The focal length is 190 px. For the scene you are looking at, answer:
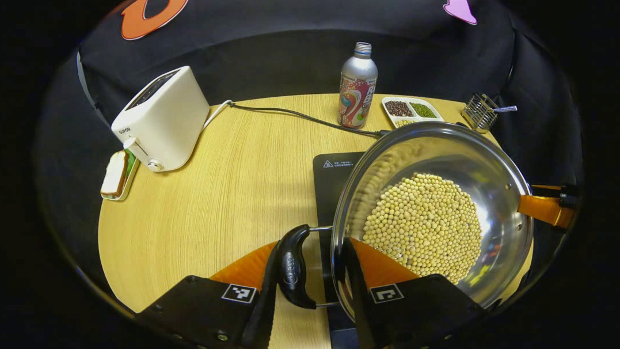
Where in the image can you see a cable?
(298,114)

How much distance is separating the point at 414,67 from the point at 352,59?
38.1 cm

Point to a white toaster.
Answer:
(162, 119)

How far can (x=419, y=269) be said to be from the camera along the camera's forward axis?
5.69 inches

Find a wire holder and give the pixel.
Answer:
(481, 112)

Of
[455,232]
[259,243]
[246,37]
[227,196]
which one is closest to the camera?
[455,232]

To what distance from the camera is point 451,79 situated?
0.409m

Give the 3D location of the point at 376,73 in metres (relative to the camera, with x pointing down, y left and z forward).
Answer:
(-0.180, -0.104, 0.235)

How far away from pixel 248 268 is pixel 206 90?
1.848 feet

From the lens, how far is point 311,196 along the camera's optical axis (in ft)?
0.885

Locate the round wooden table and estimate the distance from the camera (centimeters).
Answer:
(239, 185), 28.4 centimeters

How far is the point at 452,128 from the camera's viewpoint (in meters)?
0.150

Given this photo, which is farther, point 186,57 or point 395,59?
point 395,59

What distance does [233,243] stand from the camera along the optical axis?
23.1 centimetres

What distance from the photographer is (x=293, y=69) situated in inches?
16.92

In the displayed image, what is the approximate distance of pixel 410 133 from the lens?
6.17 inches

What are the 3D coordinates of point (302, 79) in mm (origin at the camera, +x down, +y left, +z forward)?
(-307, 24, 461)

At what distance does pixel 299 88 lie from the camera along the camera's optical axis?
1.596 feet

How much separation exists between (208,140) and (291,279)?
0.356 meters

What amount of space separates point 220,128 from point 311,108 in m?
0.211

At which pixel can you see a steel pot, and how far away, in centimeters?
[472, 154], 15.7 centimeters

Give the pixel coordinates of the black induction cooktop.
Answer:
(334, 179)

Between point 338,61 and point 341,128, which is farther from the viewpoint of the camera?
point 338,61
